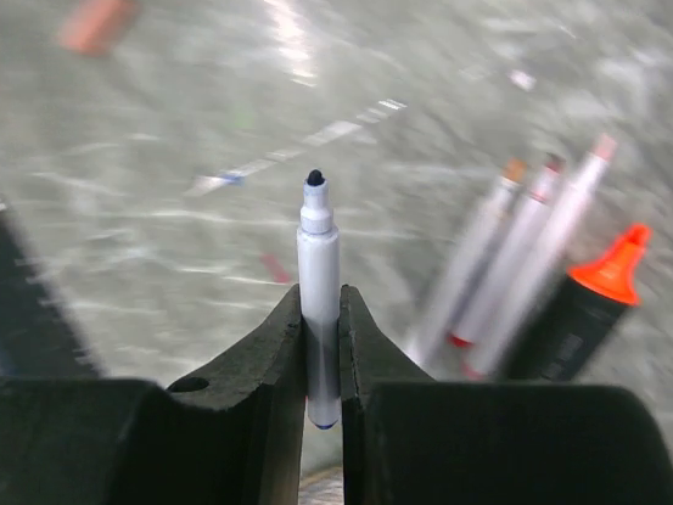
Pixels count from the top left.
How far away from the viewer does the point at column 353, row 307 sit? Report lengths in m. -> 0.122 m, roughly.
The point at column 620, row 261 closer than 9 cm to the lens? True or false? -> false
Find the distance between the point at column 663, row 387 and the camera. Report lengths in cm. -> It's 20.1 cm away.
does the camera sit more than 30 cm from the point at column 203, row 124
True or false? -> false
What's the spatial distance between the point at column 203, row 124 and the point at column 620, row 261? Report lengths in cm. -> Around 17.5 cm.
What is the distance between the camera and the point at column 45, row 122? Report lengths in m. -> 0.223 m or so.
